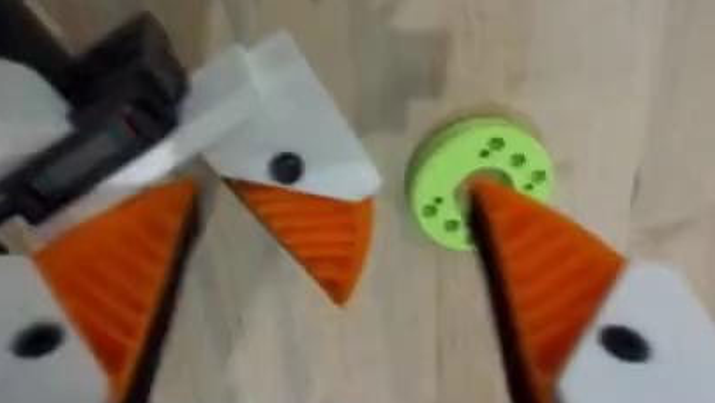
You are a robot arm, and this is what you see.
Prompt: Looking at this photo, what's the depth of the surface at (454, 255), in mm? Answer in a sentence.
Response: The surface at (454, 255) sits 449 mm from the camera.

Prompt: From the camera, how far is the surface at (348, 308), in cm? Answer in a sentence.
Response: Measured from the camera, the surface at (348, 308) is 46 cm away.

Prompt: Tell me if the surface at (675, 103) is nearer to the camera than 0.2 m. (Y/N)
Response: N

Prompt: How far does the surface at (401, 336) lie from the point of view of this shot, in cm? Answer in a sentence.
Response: From the viewpoint of this photo, the surface at (401, 336) is 48 cm away.

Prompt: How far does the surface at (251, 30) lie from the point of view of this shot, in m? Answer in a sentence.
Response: The surface at (251, 30) lies at roughly 0.35 m from the camera.

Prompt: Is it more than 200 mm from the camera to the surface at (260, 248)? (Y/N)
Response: Y

